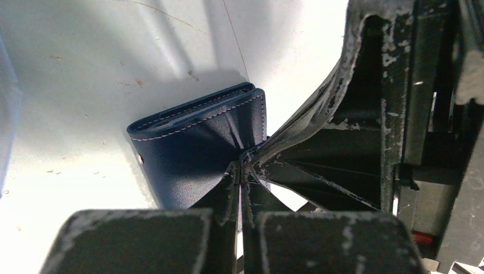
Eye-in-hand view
Input: How far across, left or right, is the card holder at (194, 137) from the jaws?
A. 2 centimeters to the left
B. 2 centimeters to the right
Output: A
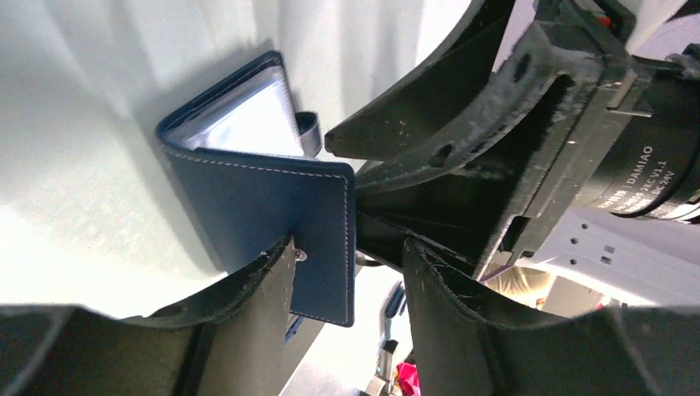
Input: How far across, left or right, is the card holder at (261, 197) from the jaws?
A. 3 centimeters to the right
B. 3 centimeters to the left
Output: B
